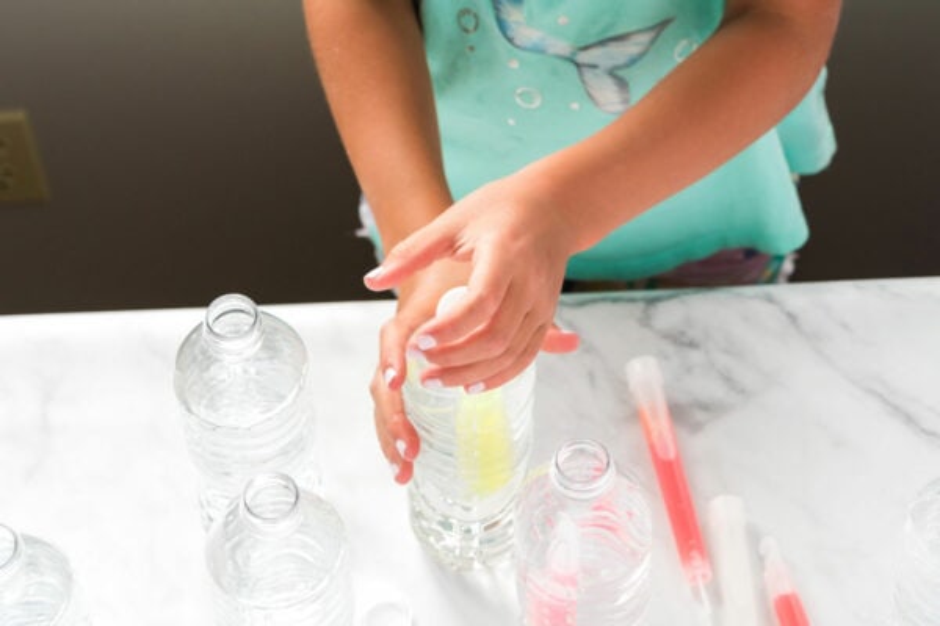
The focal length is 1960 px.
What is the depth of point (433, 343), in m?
0.976
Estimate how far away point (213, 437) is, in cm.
106.9
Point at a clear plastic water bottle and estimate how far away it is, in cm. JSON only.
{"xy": [469, 464], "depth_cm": 102.6}
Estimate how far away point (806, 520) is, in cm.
106.7
